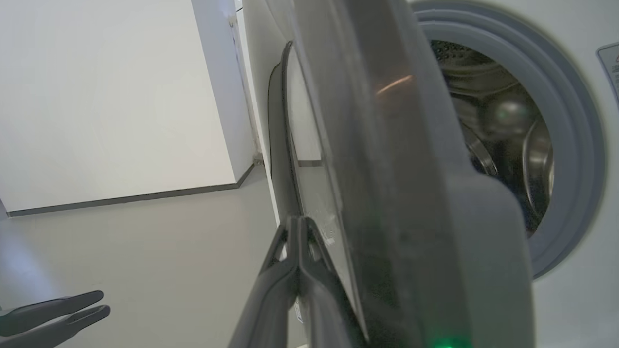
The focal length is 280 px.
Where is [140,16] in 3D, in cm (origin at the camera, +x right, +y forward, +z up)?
(-82.0, 128.1, 77.1)

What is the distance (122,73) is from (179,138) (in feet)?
1.44

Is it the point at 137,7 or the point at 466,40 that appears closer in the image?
the point at 466,40

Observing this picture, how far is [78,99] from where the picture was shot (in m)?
1.42

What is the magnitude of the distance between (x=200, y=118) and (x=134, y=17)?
567 millimetres

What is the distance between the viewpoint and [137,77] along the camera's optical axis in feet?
4.56

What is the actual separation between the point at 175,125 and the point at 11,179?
1.21 m

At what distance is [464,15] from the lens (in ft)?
0.77

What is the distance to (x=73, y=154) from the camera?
1534mm

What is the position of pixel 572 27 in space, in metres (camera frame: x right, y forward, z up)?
(0.181, 0.194, 0.101)

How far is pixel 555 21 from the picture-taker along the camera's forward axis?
19.9 cm

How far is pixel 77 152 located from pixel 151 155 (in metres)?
0.47

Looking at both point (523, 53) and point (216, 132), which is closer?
point (523, 53)

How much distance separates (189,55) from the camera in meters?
1.33

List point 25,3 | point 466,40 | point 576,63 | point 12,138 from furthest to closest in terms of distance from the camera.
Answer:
point 12,138, point 25,3, point 466,40, point 576,63

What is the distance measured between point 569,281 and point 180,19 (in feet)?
5.12

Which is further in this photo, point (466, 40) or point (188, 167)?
point (188, 167)

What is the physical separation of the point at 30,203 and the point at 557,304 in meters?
2.42

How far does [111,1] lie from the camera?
48.97 inches

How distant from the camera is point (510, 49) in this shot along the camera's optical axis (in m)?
0.22

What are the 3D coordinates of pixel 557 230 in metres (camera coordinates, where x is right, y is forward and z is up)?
(0.209, 0.240, -0.047)

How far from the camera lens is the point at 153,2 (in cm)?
125.5

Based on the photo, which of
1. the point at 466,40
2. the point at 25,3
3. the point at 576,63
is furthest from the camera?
the point at 25,3
